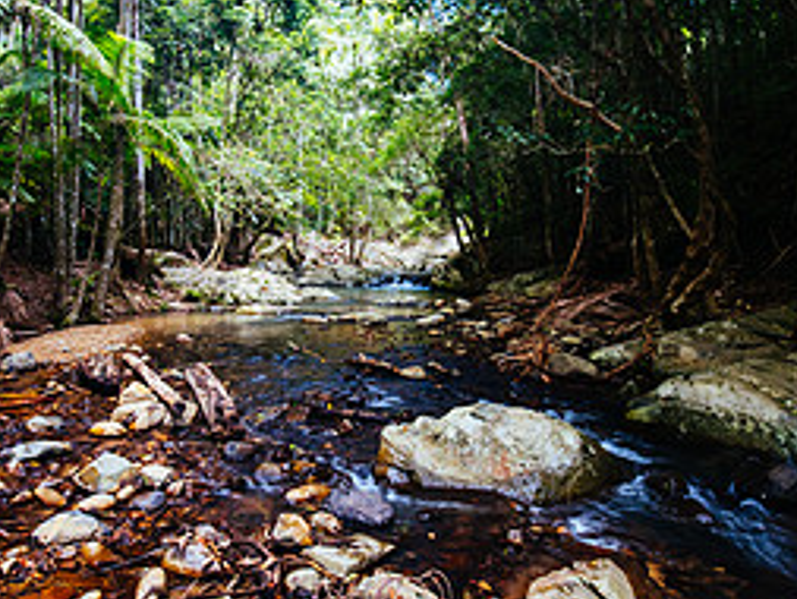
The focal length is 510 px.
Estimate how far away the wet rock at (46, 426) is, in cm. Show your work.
Opposite edges: (24, 424), (63, 426)
Physical size ≈ 34.6 cm
Apparent size = √((63 − 24)² + (426 − 424)²) = 39 px
Distance from the camera = focal length × physical size ÷ apparent size = 510 × 34.6 ÷ 39 = 452.5 cm
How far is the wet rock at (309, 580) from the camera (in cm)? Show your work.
Opposite edges: (284, 581), (328, 581)
Physical size ≈ 22.8 cm
Apparent size = 328 − 284 = 44 px
Distance from the camera = focal length × physical size ÷ apparent size = 510 × 22.8 ÷ 44 = 264.3 cm
